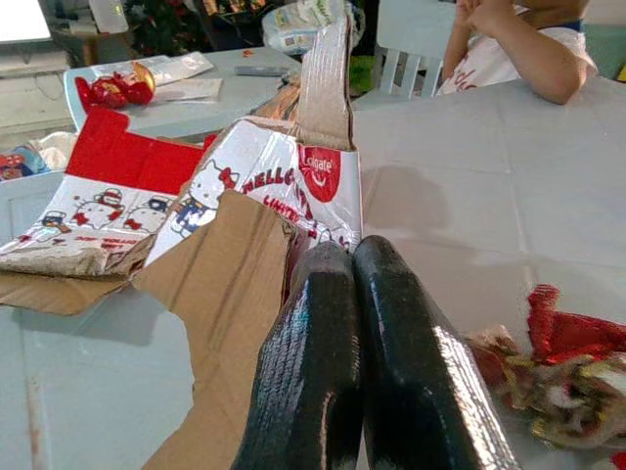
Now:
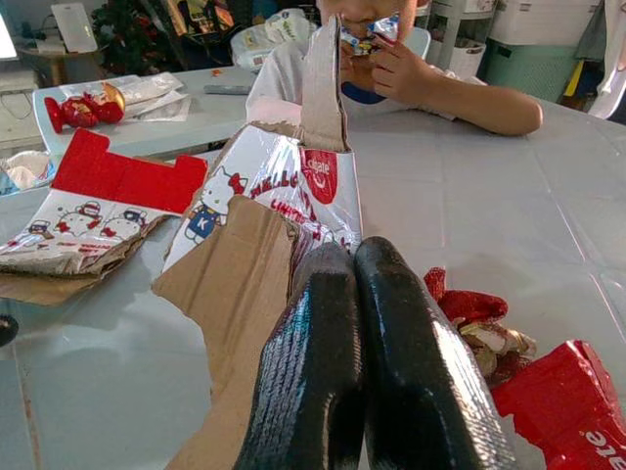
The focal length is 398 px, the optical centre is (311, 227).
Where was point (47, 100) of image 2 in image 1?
[77, 80]
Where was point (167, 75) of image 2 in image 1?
[197, 55]
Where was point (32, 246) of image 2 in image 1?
[47, 241]
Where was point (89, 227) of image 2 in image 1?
[110, 219]
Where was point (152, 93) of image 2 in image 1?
[182, 74]
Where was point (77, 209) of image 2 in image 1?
[96, 197]
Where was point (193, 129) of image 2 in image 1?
[223, 111]
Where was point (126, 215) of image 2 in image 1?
[152, 205]
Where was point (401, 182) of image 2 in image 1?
[463, 173]
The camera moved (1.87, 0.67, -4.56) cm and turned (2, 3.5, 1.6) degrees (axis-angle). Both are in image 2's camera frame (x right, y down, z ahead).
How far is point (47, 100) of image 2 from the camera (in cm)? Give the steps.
Same point in image 1: (77, 80)
Lens distortion: small
Corrected for the turn = (77, 80) rotated by (-2, -3.5, -1.6) degrees = (42, 97)
Parallax in x = 42 − 47 = -5 px, too small to triangulate
Depth ≈ 98.1 cm
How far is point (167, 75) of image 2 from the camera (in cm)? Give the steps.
Same point in image 1: (197, 55)
Lens distortion: small
Corrected for the turn = (197, 55) rotated by (-2, -3.5, -1.6) degrees = (167, 72)
Parallax in y = 72 − 75 = -3 px, too small to triangulate
Depth ≈ 128.2 cm
